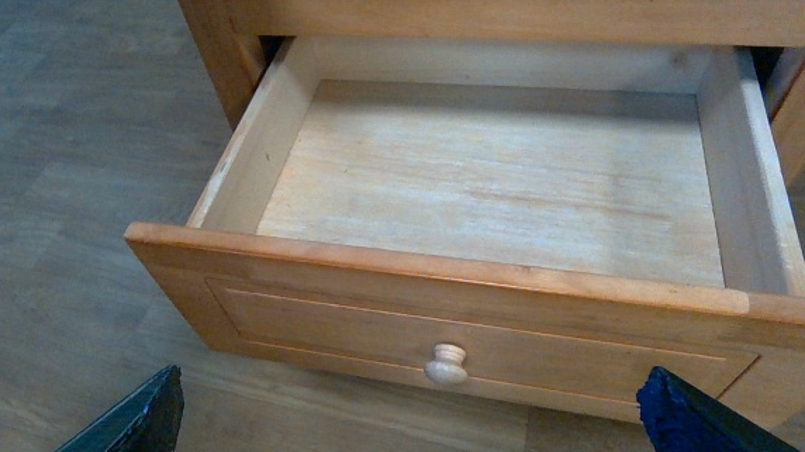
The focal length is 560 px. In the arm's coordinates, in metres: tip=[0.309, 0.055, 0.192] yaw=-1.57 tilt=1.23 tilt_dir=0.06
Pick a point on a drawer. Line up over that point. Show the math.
Drawer: pixel (494, 178)
Where the gripper would land: below the image
Error right in the image ≈ 0.066 m
Error up in the image ≈ 0.275 m
Image right, in the arm's axes = (cos(yaw), sin(yaw)) = (cos(-1.57), sin(-1.57)) = (0.001, -1.000)
Image up, in the arm's axes = (-sin(yaw), cos(yaw)) = (1.000, 0.001)
Move = error right · image right + error up · image up = 0.066 · (0.001, -1.000) + 0.275 · (1.000, 0.001) = (0.275, -0.066) m
Goal = tip + move = (0.309, 0.055) + (0.275, -0.066) = (0.584, -0.011) m
Distance to move = √(0.275² + (-0.066)²) = 0.283 m
Lined up to begin with (within 0.02 m)? 0.283 ≥ 0.02, so no
